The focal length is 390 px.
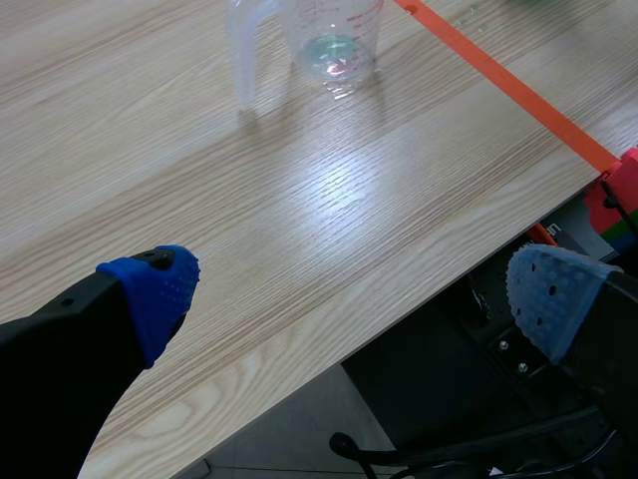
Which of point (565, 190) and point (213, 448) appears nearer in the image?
point (213, 448)

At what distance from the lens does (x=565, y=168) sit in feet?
0.959

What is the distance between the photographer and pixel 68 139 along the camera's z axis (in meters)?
0.332

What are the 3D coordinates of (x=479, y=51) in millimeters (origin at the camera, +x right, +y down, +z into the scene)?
(140, -173, 344)

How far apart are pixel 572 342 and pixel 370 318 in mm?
174

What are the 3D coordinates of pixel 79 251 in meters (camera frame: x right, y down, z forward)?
(-0.180, 0.004, 0.288)

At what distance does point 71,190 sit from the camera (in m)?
0.311

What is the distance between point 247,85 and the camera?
31.4cm

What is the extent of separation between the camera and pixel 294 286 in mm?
268

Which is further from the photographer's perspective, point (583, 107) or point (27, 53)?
point (27, 53)

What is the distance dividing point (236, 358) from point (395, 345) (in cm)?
26.8

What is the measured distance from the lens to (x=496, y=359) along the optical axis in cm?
44.5

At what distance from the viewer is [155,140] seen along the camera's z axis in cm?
32.6

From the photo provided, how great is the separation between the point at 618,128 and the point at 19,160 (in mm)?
488

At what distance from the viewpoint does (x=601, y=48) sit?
0.337m

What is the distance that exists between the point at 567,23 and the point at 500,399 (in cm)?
38.2

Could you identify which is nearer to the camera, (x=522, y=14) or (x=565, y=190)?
(x=565, y=190)
